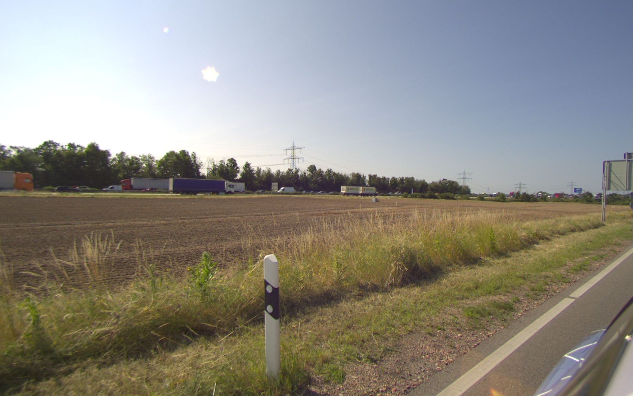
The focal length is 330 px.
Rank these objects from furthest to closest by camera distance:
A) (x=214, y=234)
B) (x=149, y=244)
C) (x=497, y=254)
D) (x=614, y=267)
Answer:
1. (x=214, y=234)
2. (x=149, y=244)
3. (x=497, y=254)
4. (x=614, y=267)

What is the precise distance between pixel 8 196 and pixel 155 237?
53.7 m

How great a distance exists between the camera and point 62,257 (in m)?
10.6

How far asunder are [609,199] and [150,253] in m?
28.8

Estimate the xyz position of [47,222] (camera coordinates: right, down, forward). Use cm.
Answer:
(-1717, 175, 2126)

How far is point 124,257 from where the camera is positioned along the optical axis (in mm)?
10397

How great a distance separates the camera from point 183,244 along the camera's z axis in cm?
1361

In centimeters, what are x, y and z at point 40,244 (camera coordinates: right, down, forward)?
(-1057, 188, 1271)

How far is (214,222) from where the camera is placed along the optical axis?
23268mm

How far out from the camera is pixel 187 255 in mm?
11199

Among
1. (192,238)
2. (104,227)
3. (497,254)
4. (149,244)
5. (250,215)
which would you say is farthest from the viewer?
(250,215)

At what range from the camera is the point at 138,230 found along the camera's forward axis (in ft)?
60.2

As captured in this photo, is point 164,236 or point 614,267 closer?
point 614,267

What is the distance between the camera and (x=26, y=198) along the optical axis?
2040 inches

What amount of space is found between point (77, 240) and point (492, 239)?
1582 cm

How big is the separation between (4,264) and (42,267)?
4.41 feet

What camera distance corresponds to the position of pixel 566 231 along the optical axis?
14.8 metres

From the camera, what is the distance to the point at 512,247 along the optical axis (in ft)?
34.9

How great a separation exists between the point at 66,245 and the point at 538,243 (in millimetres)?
17846

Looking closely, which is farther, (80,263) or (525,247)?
(525,247)

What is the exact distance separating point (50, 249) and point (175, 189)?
2822 inches

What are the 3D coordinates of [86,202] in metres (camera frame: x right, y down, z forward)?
(-32.00, 1.19, 46.45)

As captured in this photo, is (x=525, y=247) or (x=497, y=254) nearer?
(x=497, y=254)
